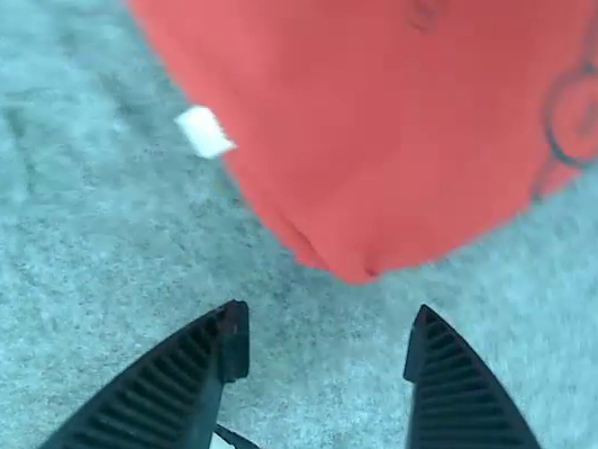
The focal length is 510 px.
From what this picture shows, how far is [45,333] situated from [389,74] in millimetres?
188

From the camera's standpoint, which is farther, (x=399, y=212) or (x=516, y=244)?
(x=516, y=244)

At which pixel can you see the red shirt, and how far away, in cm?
(399, 110), 14.9 cm

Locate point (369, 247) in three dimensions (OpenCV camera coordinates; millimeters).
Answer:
(22, 7, 162)

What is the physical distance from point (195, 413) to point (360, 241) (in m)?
0.083

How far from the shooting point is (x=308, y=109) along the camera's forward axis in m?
0.145

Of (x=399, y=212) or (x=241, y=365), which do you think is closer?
(x=241, y=365)

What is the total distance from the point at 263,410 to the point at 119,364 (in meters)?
0.072

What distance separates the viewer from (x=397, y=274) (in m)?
0.219

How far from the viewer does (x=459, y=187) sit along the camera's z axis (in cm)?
15.8

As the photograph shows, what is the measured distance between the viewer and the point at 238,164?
0.154 meters

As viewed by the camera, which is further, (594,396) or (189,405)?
(594,396)

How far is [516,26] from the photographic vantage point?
0.146 m

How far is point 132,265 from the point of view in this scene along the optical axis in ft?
0.704

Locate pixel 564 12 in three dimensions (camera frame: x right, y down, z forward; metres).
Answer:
(0.074, -0.059, 0.145)

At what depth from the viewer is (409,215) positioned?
0.159 metres

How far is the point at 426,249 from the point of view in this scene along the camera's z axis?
0.166m

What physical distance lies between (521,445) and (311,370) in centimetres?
16.2
